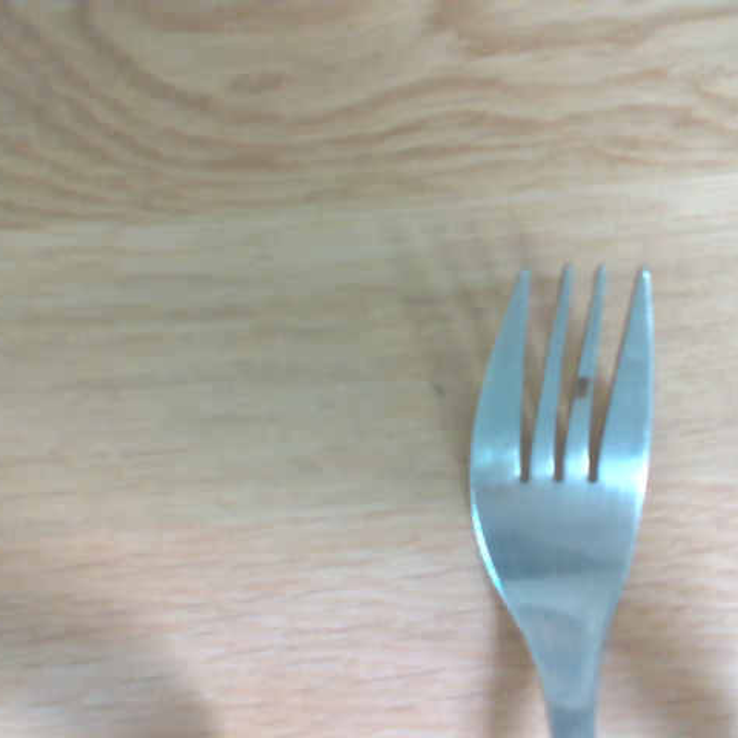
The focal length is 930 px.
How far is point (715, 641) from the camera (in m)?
0.155
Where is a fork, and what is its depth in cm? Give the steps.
Pixel: (557, 534)
Edge pixels: (471, 493), (641, 506)
Apparent size = √((641 - 471)² + (506 - 493)²) = 170 px
Real size ≈ 2.7 cm
Distance from the camera = focal length · real size / apparent size = 930 · 2.7 / 170 = 14.8 cm
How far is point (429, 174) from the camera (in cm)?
15.5
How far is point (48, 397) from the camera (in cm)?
15.6
